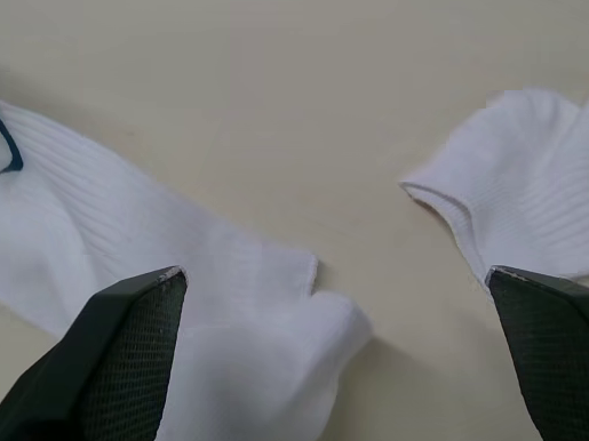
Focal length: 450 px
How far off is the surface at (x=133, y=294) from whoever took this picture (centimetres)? approx. 7.7 centimetres
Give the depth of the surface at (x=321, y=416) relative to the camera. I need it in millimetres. approx. 114 millimetres
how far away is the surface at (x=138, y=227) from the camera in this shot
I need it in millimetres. approx. 154 millimetres
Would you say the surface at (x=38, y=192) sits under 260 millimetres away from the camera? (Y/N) Y
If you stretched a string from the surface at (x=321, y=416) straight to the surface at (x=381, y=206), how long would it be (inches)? approx. 3.7 inches
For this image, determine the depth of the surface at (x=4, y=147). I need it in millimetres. approx. 193 millimetres
